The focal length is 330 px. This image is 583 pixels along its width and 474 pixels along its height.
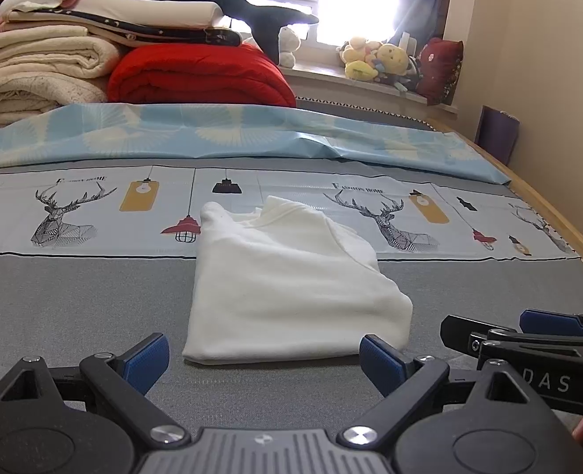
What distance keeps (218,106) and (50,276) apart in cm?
68.3

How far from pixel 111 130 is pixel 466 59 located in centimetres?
164.3

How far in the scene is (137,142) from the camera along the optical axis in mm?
749

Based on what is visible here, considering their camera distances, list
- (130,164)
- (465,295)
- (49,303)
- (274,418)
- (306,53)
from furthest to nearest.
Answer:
1. (306,53)
2. (130,164)
3. (465,295)
4. (49,303)
5. (274,418)

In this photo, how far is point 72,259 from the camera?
1.346 ft

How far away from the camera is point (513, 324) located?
0.443 metres

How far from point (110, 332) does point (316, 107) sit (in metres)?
1.267

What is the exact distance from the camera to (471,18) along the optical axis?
124.2cm

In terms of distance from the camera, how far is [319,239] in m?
0.460

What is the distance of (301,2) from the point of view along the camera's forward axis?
188.8 cm

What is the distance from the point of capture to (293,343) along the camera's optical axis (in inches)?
13.22

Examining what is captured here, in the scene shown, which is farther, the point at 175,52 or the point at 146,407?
the point at 175,52

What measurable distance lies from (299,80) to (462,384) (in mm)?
1522

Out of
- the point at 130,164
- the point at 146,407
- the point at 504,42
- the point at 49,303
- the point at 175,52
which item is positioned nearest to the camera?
the point at 146,407

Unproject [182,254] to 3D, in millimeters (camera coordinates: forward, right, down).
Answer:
(461, -159, 25)

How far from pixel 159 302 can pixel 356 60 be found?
1.561 meters

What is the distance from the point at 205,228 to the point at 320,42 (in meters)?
2.132

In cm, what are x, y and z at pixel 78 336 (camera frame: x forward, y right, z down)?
(31.1, -24.5, 11.2)

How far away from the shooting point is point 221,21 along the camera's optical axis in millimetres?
931

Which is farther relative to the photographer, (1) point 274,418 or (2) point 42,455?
(1) point 274,418

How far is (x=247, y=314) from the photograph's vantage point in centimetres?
34.7

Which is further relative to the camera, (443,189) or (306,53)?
(306,53)

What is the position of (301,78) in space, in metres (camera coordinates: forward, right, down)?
(1.396, 0.054, -0.729)
